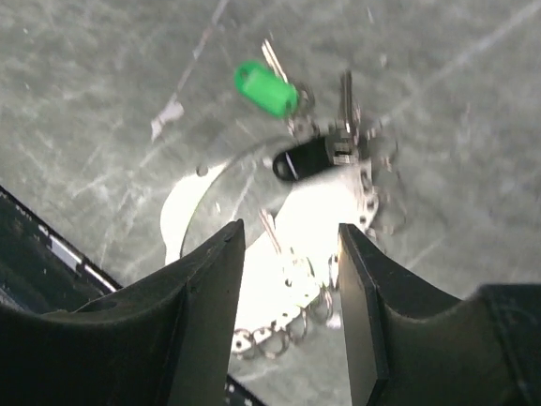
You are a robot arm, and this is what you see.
camera range to the green tag: 25.9 centimeters
width of the green tag: 2.2 centimeters
